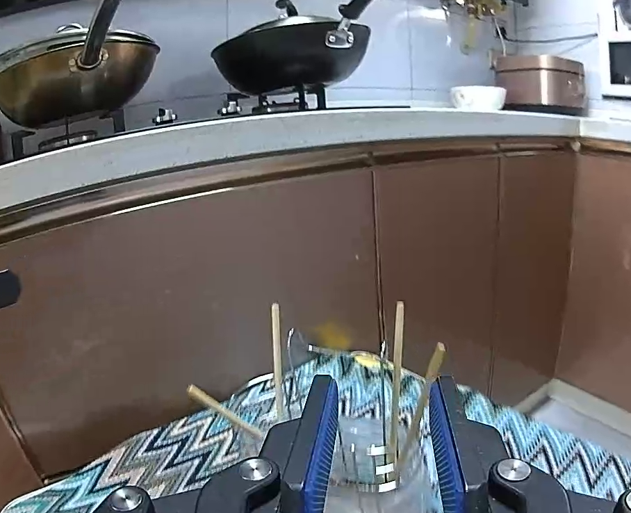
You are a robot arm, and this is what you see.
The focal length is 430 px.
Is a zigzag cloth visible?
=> Yep.
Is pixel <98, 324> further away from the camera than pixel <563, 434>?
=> Yep.
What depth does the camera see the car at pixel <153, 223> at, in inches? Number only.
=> Not in frame.
